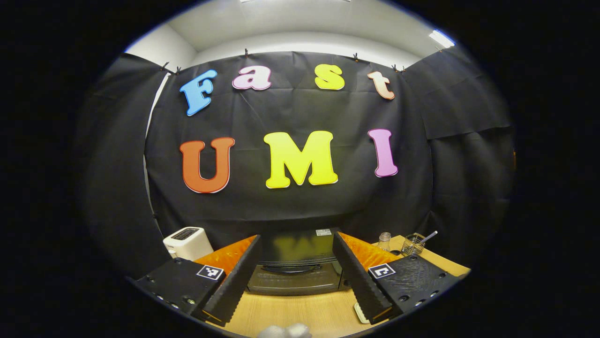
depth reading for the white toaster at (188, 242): 34 centimetres.
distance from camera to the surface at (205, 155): 58 centimetres.
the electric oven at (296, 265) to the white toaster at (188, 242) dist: 37 centimetres.
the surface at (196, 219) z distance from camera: 53 centimetres.
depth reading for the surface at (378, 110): 72 centimetres.
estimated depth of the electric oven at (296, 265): 25 centimetres.
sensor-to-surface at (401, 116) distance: 68 centimetres.
